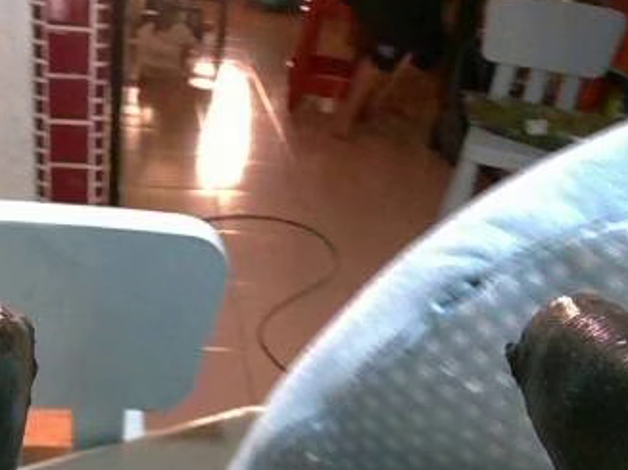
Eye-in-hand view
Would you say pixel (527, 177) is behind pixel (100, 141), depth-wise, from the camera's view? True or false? false
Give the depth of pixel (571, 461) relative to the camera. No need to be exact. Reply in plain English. It's about 93 mm away.
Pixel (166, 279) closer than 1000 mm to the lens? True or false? true
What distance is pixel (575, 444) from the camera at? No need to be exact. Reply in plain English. 92 mm or so.
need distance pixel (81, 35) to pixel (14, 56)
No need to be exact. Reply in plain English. roughly 86 mm
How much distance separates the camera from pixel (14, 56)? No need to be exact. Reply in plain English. The depth is 843 mm.
